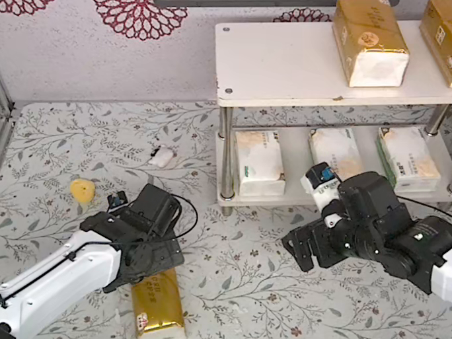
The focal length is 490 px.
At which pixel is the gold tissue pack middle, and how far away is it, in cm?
(372, 42), 72.7 cm
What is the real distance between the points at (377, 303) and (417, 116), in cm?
51.9
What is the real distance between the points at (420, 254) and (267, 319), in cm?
40.6
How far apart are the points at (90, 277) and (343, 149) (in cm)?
60.9
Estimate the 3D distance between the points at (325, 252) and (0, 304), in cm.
44.9
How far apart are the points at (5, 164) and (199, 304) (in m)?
0.560
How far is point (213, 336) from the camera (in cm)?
87.8
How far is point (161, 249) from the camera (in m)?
0.801
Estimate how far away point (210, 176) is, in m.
1.104
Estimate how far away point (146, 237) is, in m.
0.651
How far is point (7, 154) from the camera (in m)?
1.151
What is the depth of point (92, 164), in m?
1.124
